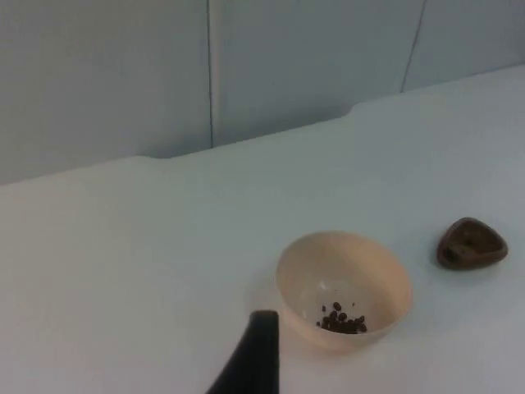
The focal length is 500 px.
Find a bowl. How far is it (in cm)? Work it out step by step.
Pixel: (343, 280)
Endpoints: (294, 241), (383, 335)
Apparent size = √((383 - 294)² + (335 - 241)²) = 129 px
True size ≈ 14.4 cm
Depth = focal length × true size / apparent size = 500 × 14.4 / 129 = 55.8 cm
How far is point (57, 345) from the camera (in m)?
0.538
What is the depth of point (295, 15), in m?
0.770
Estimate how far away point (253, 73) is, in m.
0.805
